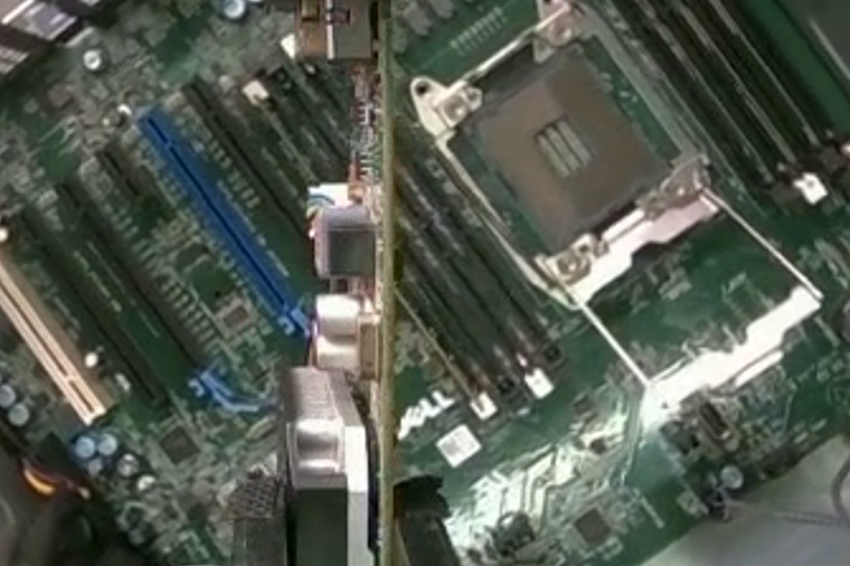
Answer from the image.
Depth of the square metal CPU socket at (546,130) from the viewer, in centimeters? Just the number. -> 36
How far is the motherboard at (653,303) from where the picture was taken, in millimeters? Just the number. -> 365
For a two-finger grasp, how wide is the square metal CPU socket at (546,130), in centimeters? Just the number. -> 5
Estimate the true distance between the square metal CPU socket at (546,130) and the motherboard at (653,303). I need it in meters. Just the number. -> 0.07
